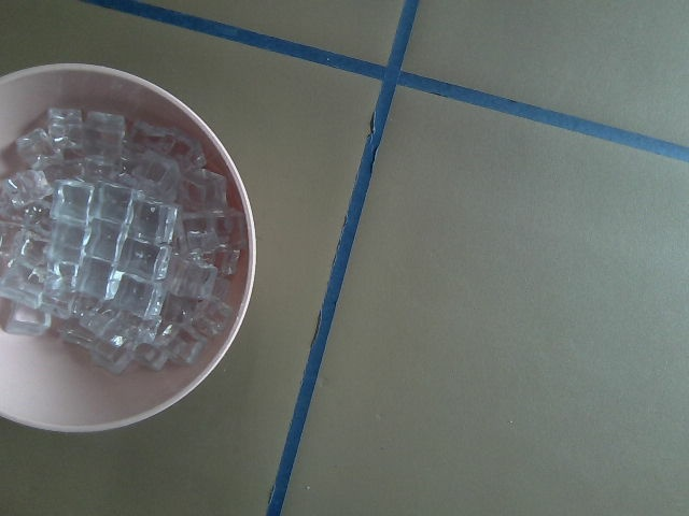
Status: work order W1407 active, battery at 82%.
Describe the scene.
A pale pink bowl holding many clear, ice-like cubes sits at the left, partly cut off by the edge of the photo. It rests on a plain grey-brown surface crossed by strips of blue tape. The right side of the surface is empty.

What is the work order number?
It's W1407.

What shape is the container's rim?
Round

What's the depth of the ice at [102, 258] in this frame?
about 31.2 centimeters

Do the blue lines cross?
Yes, they cross near the top of the photo.

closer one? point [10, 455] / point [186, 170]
point [186, 170]

